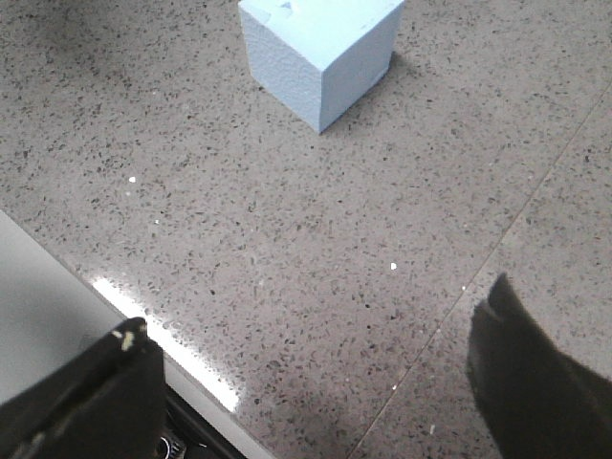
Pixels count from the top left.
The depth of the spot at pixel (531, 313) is 24.3cm.
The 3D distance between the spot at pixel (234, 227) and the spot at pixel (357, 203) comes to 6.9cm.
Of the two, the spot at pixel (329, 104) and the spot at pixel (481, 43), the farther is the spot at pixel (481, 43).
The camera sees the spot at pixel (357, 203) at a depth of 26.4cm.
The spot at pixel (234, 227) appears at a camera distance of 25.9cm.
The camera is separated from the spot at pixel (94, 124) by 28.1cm.
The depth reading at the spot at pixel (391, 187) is 26.7cm.
